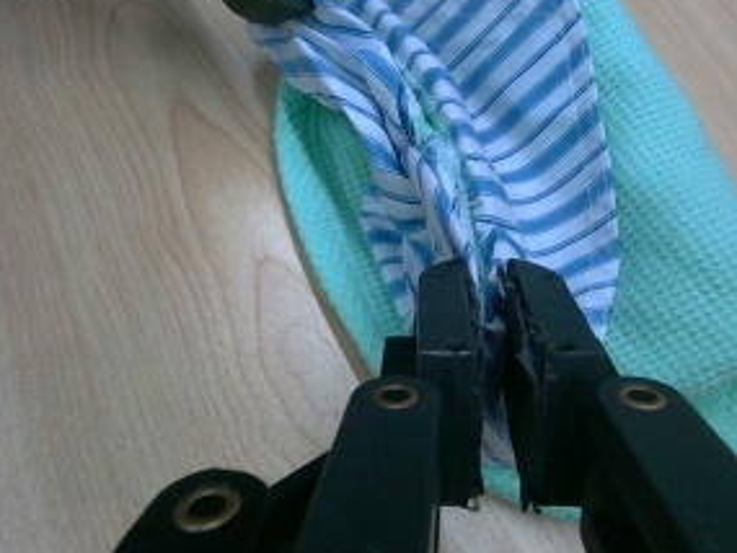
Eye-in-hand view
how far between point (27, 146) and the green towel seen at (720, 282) About 180 millimeters.
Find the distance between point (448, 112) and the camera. About 114 millimeters.
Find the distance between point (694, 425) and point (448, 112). About 77 millimeters.
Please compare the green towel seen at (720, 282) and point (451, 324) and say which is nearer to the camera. Point (451, 324).
